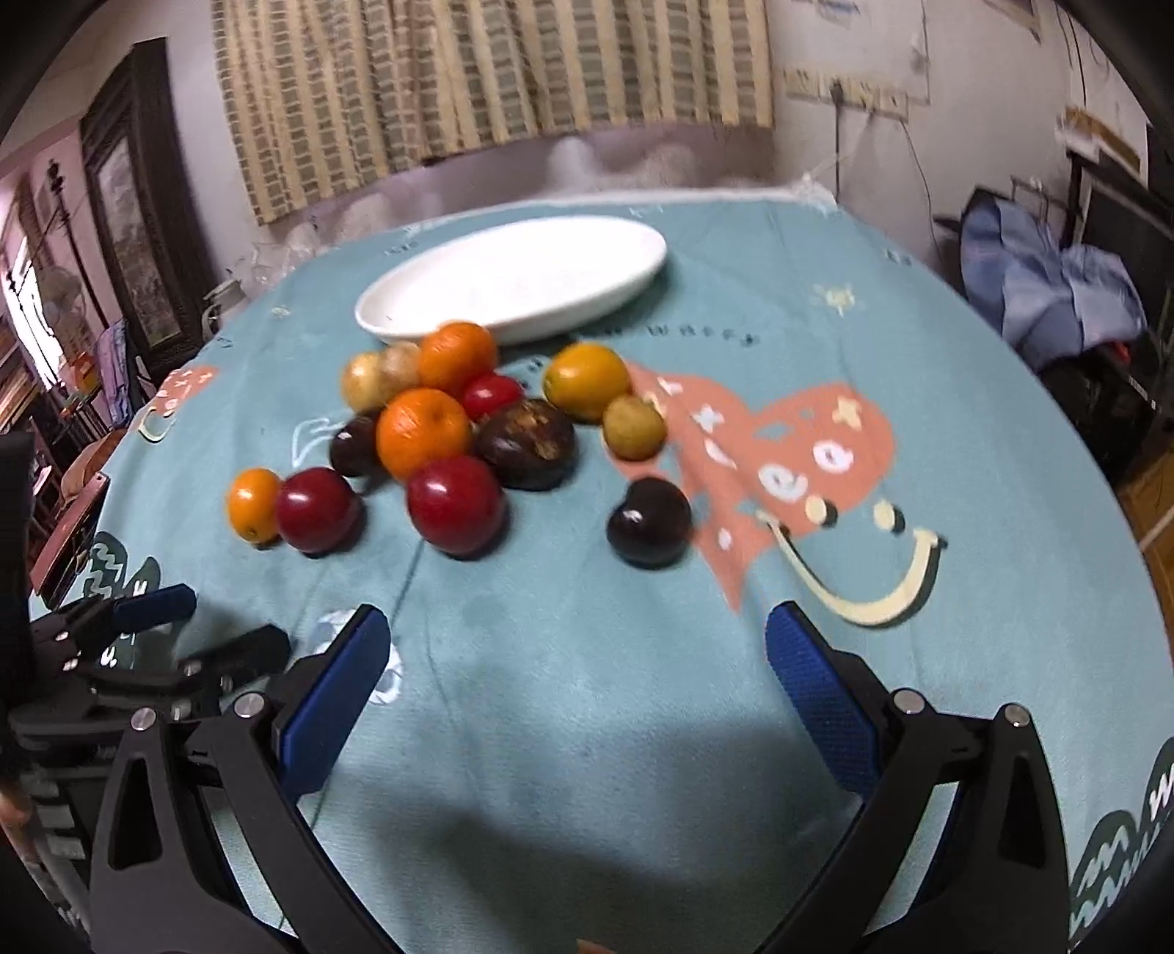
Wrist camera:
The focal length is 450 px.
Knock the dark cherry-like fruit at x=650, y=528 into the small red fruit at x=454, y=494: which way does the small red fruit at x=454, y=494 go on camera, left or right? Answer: Left.
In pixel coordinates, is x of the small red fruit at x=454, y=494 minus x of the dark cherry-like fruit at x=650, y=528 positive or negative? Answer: Negative.
